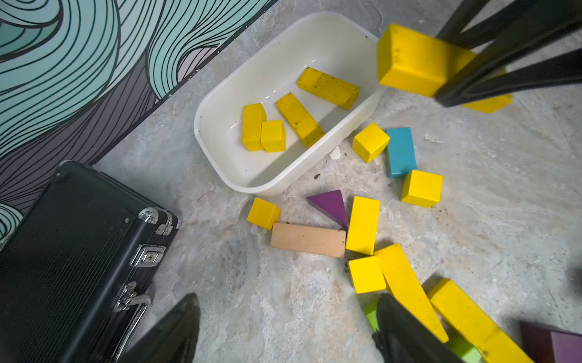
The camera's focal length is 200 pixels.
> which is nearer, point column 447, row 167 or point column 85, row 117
Point column 447, row 167.
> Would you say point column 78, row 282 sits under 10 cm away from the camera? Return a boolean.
False
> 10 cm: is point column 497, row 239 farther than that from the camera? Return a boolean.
True
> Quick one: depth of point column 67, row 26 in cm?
Approx. 29.1 cm.
